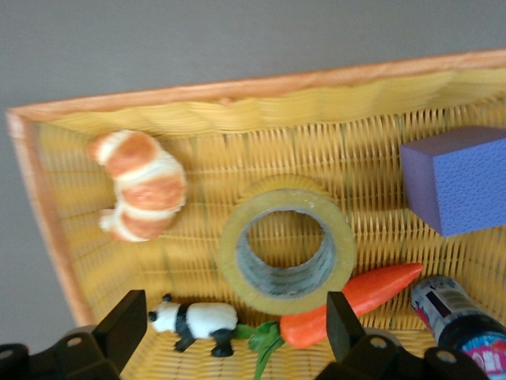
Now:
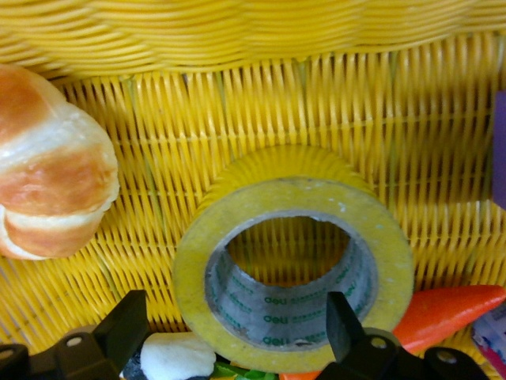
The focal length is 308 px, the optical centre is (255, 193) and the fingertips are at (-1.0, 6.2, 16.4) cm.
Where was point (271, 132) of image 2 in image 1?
[275, 167]
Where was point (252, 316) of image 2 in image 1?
[263, 280]
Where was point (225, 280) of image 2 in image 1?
[246, 257]
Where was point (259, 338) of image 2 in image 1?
[267, 291]
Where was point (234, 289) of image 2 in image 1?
[251, 264]
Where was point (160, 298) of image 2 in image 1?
[200, 278]
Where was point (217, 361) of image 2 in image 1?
[238, 322]
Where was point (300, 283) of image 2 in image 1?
[294, 266]
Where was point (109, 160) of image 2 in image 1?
[183, 181]
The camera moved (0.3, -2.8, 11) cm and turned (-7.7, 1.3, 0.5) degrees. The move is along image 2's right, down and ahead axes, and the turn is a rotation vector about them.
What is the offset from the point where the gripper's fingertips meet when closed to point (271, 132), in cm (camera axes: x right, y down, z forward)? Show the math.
In image 1: (275, 167)
Lens distortion: small
Without the rotation = (275, 167) rotated by (7.7, -1.3, -0.5) degrees = (268, 124)
Parallax in y = 124 - 132 = -8 px, too small to triangulate
Estimated depth ≈ 15.9 cm
Right of the camera = (x - centre x) * depth / focal length = (271 - 255) * 15.9 / 308 = 0.8 cm
Down from the camera = (y - centre y) * depth / focal length = (132 - 193) * 15.9 / 308 = -3.1 cm
Offset = (right, down, depth) - fingertips = (0.8, -3.1, 15.9) - (-1.0, 6.2, 16.4) = (1.8, -9.3, -0.5) cm
Between the fingers? no
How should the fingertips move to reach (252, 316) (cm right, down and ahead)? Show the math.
In image 1: (263, 280)
Lens distortion: small
Without the rotation = (263, 280) rotated by (7.7, -1.3, -0.5) degrees = (256, 237)
Parallax in y = 237 - 316 = -79 px
Pixels from centre = 237 - 193 = 44 px
Depth = (focal length * move down - pixels from centre * move ahead) / parallax = (308 * (-2.8) - 44 * 11) / (-79) = (-862.4 - 484) / (-79) = -1346.4 / (-79) = 17.0 cm
Right of the camera = (x - centre x) * depth / focal length = (252 - 255) * 17.0 / 308 = -0.2 cm
Down from the camera = (y - centre y) * depth / focal length = (316 - 193) * 17.0 / 308 = 6.8 cm
Offset = (right, down, depth) - fingertips = (-0.2, 6.8, 17.0) - (-1.0, 6.2, 16.4) = (0.8, 0.6, 0.6) cm
Between the fingers? maybe
